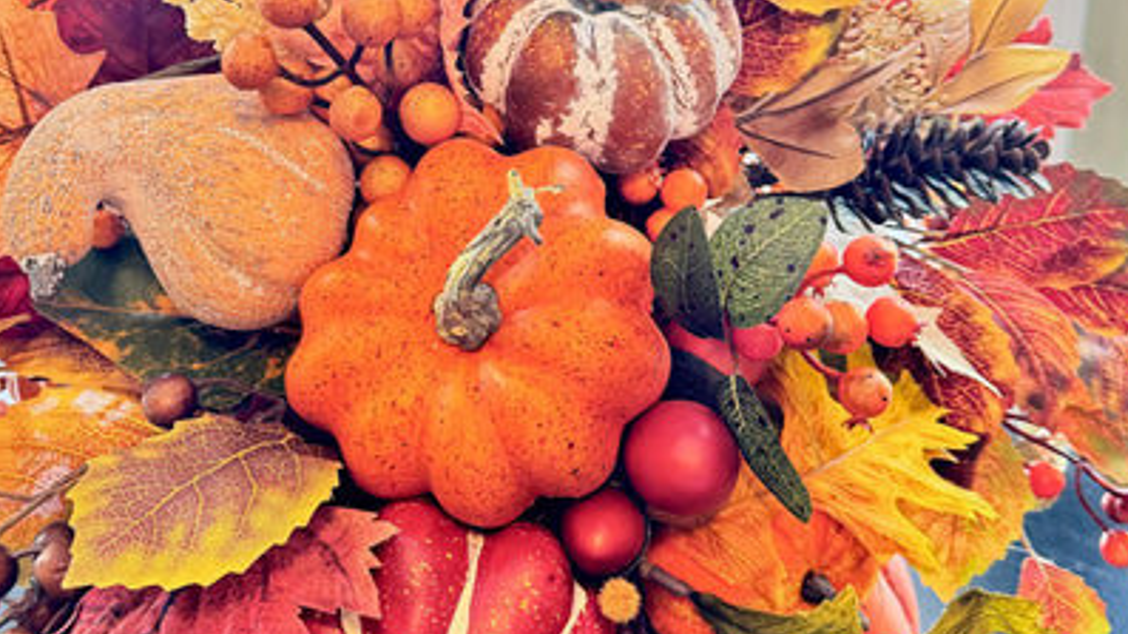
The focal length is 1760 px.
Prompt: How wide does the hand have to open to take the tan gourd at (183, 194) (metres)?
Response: 0.068 metres

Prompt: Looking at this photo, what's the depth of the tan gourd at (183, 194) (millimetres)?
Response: The depth is 508 millimetres.

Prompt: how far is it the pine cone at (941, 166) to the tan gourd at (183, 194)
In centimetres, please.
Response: About 24.4 centimetres apart.

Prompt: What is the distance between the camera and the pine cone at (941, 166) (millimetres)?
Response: 569 millimetres from the camera.

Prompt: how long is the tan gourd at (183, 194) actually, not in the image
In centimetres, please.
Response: Estimated 9.9 centimetres.

